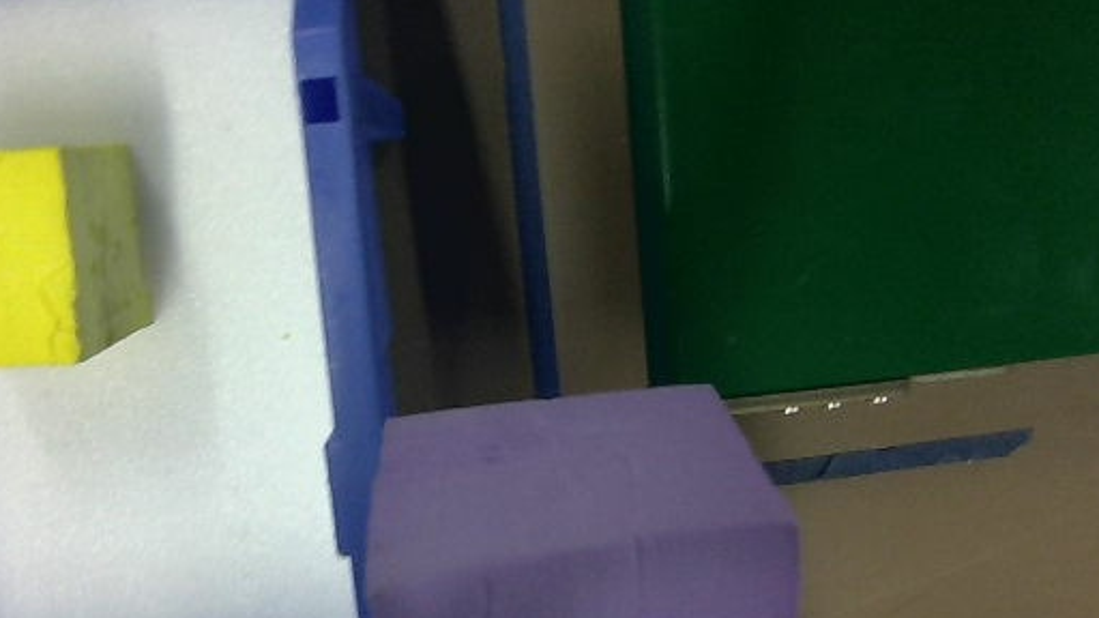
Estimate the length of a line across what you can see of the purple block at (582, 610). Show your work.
Physical size ≈ 5.3 cm
Endpoints: (370, 610), (797, 610)
Size in the image = 797 - 370 = 427 px
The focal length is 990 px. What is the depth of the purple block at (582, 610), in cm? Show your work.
Distance from the camera = focal length · physical size / size in the image = 990 · 5.3 / 427 = 12.3 cm
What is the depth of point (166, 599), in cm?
36.3
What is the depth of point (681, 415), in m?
0.148
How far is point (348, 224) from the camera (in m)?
0.238
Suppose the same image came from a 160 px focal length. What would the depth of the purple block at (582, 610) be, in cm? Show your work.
Distance from the camera = focal length · physical size / size in the image = 160 · 5.3 / 427 = 2.0 cm
